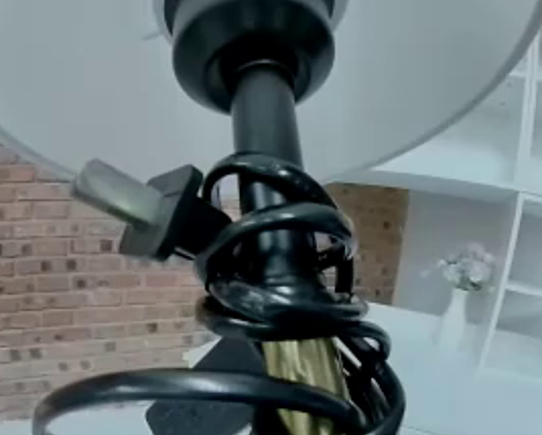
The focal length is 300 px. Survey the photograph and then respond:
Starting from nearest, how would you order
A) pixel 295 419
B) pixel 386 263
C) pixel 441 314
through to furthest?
1. pixel 295 419
2. pixel 441 314
3. pixel 386 263

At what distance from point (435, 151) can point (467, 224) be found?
0.464 meters

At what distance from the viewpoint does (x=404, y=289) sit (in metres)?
1.442

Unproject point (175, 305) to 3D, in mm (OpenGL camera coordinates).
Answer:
(-359, -306, -1113)

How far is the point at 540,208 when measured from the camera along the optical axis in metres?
0.661

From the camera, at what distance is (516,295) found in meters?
0.856

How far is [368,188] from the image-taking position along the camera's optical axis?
4.644 feet

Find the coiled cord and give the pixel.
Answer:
[285,238]

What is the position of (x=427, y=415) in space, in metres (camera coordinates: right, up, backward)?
(0.296, -0.373, -0.453)

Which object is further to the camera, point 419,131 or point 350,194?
point 350,194

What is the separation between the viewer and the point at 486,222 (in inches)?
44.50

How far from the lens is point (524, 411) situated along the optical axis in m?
0.424

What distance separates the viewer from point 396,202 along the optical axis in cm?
148.0

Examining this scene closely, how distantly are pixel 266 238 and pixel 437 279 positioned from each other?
1462 millimetres

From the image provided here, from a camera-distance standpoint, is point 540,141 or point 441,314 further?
point 441,314

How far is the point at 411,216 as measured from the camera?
1.479m

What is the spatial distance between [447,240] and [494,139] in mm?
566

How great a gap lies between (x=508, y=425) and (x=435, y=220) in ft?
3.594
